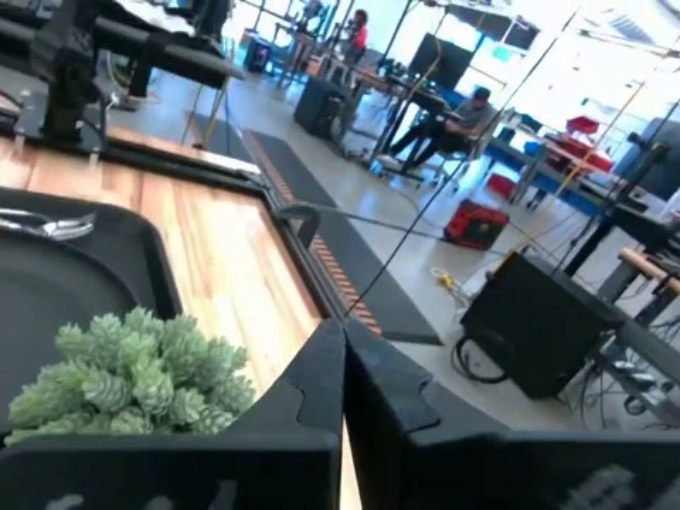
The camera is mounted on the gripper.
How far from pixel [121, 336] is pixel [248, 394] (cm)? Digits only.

8.9

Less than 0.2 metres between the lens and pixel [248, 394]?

No.

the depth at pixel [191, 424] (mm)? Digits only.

259

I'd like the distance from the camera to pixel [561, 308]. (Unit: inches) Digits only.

89.7

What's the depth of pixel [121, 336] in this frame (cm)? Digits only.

27.5

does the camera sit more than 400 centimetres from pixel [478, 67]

Yes.

